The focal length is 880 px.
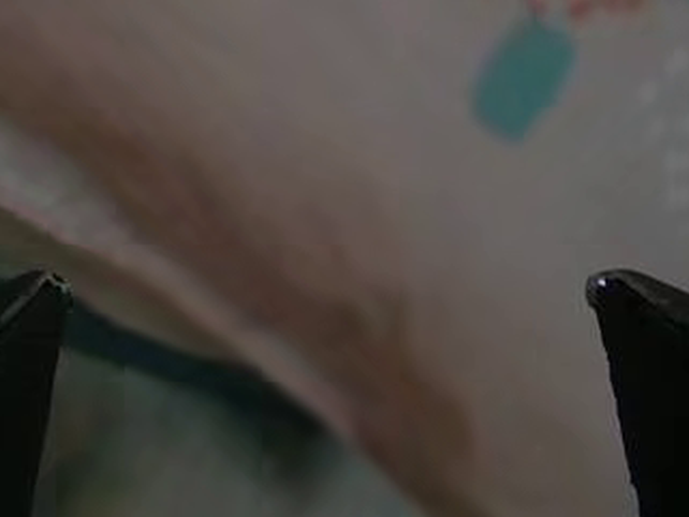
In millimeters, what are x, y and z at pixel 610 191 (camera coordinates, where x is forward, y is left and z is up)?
(271, -80, 20)

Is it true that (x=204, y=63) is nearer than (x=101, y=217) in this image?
Yes

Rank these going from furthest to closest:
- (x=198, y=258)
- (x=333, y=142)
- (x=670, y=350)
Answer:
(x=198, y=258), (x=333, y=142), (x=670, y=350)

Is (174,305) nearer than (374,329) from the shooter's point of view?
No

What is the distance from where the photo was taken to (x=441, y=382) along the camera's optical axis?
0.914ft

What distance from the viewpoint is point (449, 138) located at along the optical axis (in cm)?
26.9

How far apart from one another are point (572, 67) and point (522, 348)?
8.8cm

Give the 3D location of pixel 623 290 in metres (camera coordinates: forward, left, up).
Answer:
(0.112, -0.034, -0.004)

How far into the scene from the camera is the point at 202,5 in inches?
10.98

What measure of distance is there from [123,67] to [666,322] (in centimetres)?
23.5

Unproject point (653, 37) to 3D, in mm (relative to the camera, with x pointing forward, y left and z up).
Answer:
(278, -96, 69)

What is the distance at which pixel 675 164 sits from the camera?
0.275 m

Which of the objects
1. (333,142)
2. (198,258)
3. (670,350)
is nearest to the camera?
(670,350)

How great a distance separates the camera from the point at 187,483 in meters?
0.812

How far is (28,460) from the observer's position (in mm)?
98

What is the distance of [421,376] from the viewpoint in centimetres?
28.1

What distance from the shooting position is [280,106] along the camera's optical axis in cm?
27.4

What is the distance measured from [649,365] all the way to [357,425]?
0.844 ft

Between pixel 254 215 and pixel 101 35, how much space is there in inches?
3.25

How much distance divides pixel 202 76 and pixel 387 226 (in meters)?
0.078

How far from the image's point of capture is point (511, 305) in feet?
0.879

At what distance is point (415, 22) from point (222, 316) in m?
0.188

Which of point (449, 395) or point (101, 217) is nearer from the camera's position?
point (449, 395)
